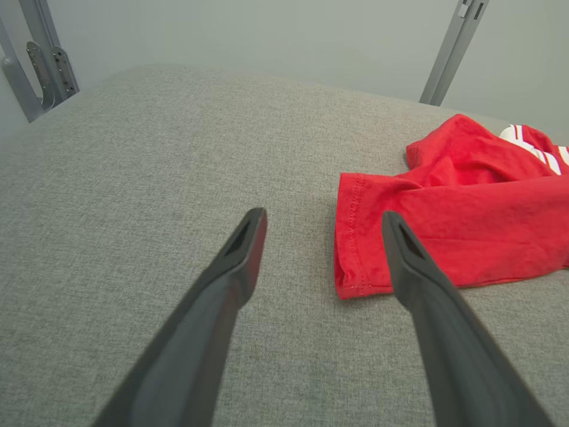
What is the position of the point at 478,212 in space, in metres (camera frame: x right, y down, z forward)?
(0.143, -0.001, 0.200)

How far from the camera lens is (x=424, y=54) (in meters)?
0.66

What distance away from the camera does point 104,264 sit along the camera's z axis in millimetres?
193

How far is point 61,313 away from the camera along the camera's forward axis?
0.569 ft

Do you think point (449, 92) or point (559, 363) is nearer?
point (559, 363)

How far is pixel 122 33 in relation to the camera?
0.71 metres

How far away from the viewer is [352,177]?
20.1 cm

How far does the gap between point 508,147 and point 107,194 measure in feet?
1.20

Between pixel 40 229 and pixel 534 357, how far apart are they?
341 mm

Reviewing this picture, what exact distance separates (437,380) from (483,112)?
90.7 cm

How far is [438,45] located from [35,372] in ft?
2.77

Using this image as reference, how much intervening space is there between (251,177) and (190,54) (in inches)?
24.96

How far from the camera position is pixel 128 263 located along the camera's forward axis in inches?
7.65

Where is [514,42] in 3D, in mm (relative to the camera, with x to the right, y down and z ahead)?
(551, -412, 613)

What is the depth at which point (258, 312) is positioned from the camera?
18.0 cm

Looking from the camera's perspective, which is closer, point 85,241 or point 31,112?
point 85,241

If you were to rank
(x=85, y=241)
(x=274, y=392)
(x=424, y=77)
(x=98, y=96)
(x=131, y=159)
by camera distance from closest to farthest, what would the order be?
1. (x=274, y=392)
2. (x=85, y=241)
3. (x=131, y=159)
4. (x=98, y=96)
5. (x=424, y=77)

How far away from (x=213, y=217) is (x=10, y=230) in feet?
0.44

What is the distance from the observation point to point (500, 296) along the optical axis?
0.19 m

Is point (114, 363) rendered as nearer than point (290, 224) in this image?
Yes

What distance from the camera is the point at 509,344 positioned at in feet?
0.57

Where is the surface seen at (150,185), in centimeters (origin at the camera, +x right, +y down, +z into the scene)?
(-10.7, -2.2, 24.0)

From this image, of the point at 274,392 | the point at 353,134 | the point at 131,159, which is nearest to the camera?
the point at 274,392
